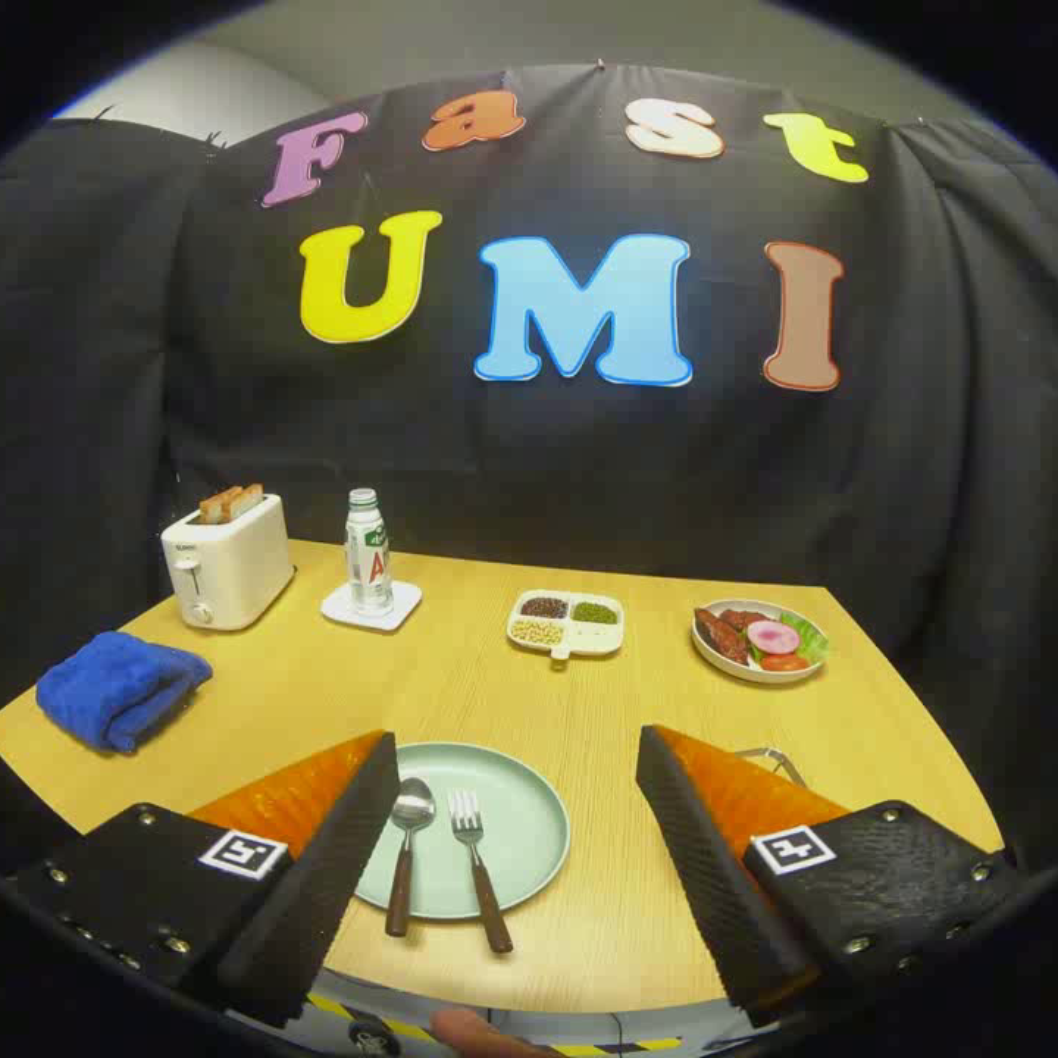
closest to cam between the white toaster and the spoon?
The spoon
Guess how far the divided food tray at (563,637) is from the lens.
62.9 centimeters
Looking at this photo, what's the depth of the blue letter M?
66.6 centimeters
